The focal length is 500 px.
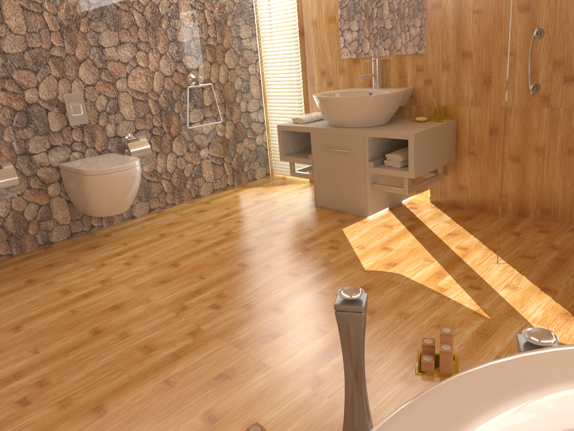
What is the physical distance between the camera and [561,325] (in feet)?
6.23

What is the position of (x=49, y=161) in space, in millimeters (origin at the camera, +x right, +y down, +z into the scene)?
(-1510, -344, 3162)

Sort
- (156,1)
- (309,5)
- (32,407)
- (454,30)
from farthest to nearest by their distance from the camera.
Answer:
(309,5), (156,1), (454,30), (32,407)

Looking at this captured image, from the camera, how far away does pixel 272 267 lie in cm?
263

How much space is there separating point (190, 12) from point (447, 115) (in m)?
2.01

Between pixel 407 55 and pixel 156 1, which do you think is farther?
pixel 156 1

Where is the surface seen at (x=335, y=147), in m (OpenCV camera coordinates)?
(0.32, -0.45, 3.28)

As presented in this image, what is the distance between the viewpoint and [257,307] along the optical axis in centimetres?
223

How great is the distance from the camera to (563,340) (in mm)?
1806

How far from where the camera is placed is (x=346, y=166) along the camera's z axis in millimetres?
3258

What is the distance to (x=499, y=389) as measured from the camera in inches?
22.7

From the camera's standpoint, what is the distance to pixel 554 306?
2.03 meters

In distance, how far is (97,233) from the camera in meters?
3.41

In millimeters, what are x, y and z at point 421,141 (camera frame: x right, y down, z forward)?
(788, -431, 2905)

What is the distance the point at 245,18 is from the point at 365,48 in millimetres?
1134

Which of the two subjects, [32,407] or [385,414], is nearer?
[385,414]

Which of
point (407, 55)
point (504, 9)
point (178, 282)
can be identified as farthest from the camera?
point (407, 55)

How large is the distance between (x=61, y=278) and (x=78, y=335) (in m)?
0.71

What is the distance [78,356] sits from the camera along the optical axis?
1982 millimetres

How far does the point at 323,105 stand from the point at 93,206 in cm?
159

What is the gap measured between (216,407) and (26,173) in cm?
219

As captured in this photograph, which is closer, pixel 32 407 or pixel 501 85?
pixel 32 407

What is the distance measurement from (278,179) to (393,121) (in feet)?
4.55
